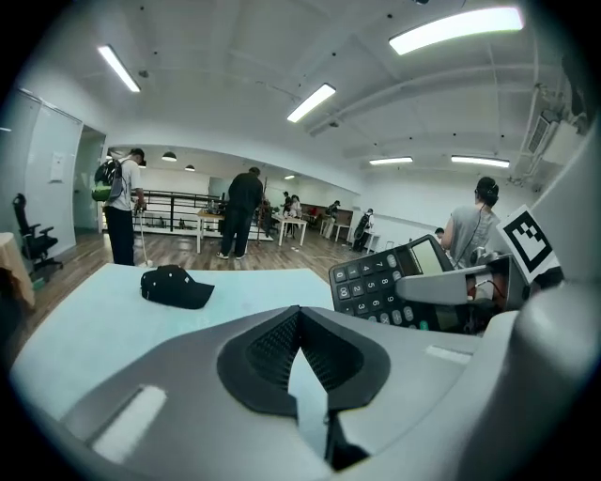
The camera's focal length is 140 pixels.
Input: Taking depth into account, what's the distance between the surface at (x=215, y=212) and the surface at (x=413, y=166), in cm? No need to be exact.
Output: 557 cm.
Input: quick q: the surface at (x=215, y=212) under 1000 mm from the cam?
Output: Nope.
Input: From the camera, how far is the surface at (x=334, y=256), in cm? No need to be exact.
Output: 385 cm.
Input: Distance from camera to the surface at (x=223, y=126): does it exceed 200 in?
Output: Nope.
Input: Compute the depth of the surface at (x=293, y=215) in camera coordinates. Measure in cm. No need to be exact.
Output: 471 cm.
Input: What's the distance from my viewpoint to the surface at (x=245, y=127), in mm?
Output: 2843 mm.
